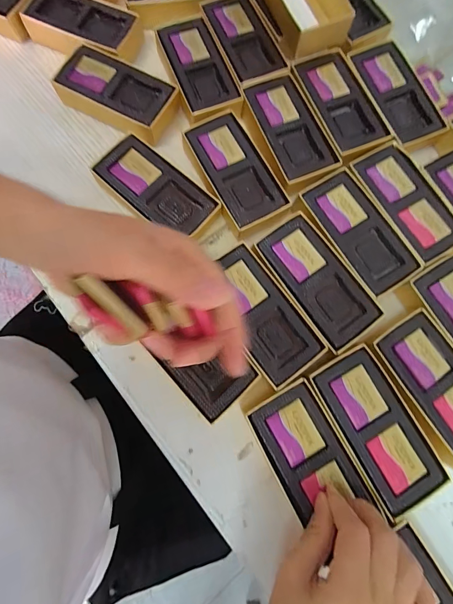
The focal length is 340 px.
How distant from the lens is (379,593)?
21.2 centimetres

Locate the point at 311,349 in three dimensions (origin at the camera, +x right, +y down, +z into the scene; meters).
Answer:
(0.069, 0.037, 0.285)

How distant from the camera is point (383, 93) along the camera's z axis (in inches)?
12.95

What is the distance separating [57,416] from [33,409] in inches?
1.47

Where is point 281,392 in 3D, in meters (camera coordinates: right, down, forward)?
(0.042, 0.068, 0.275)

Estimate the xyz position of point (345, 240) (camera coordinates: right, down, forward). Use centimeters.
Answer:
(10.6, -5.7, 30.3)

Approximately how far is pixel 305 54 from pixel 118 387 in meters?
0.369

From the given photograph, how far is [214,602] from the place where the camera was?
36.61 inches

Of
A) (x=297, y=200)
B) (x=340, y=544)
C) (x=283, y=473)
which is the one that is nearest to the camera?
(x=340, y=544)

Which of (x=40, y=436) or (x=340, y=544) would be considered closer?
(x=340, y=544)

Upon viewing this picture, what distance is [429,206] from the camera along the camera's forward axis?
1.026ft

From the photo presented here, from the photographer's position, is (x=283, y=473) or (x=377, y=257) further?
(x=377, y=257)

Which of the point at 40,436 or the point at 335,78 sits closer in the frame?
the point at 40,436

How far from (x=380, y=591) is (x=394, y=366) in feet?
0.463

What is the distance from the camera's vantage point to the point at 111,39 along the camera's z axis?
1.057 feet

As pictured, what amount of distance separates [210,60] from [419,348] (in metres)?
0.334

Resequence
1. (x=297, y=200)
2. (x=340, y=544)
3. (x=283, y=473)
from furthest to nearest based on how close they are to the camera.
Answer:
(x=297, y=200) > (x=283, y=473) > (x=340, y=544)

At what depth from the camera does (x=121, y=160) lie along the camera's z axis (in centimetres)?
29.6

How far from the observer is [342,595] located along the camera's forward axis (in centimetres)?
20.8

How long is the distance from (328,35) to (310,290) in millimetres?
248

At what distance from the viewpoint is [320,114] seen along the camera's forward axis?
1.052 ft

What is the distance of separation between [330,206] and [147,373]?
222mm

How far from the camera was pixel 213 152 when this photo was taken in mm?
303
